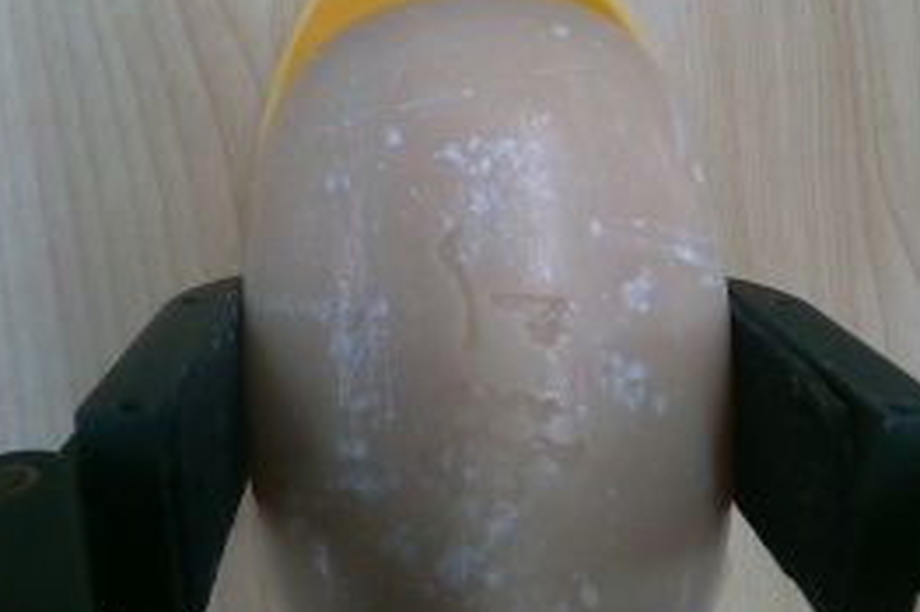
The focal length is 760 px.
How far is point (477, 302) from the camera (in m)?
0.07
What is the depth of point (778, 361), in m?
0.07
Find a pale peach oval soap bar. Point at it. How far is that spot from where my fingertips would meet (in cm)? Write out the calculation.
Where the fingertips would meet: pixel (478, 337), depth ≈ 11.2 cm
Pale peach oval soap bar: pixel (487, 306), depth ≈ 6.9 cm
Ahead = object depth - fingertip depth = 6.9 - 11.2 = -4.3 cm
Right of the fingertips ≈ -0.3 cm
Down from the fingertips ≈ -0.5 cm
Total distance = sqrt(ahead^2 + right^2 + down^2) = sqrt((-4.3)^2 + (-0.3)^2 + (-0.5)^2) = 4.3 cm
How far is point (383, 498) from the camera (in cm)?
6.9
